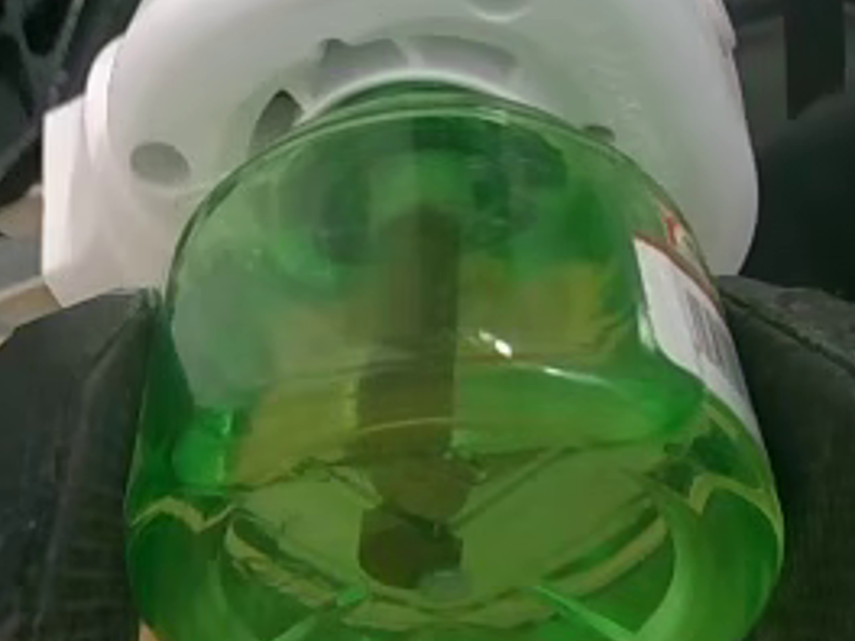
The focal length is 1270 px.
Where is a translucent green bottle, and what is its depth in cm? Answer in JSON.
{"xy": [455, 496], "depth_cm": 7.8}
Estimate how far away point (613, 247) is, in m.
0.084
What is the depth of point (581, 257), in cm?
8.2
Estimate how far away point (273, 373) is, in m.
0.078
